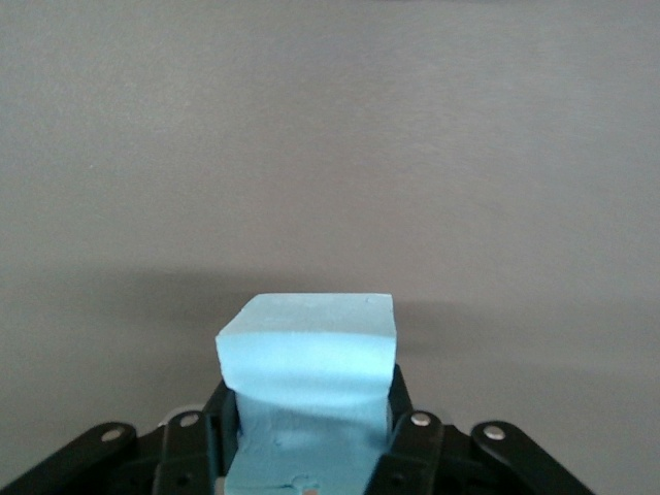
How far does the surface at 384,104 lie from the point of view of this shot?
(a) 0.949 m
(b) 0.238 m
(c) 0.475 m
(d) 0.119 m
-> (b) 0.238 m
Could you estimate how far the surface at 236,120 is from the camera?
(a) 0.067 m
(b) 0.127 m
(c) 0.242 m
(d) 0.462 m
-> (c) 0.242 m
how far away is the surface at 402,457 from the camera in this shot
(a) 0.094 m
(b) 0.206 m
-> (a) 0.094 m
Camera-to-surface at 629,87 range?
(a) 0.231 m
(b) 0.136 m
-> (a) 0.231 m
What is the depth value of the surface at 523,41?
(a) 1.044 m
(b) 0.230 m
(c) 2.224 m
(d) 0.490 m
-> (b) 0.230 m
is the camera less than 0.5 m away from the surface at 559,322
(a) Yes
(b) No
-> (a) Yes
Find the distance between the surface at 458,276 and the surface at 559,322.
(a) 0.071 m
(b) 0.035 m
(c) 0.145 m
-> (a) 0.071 m
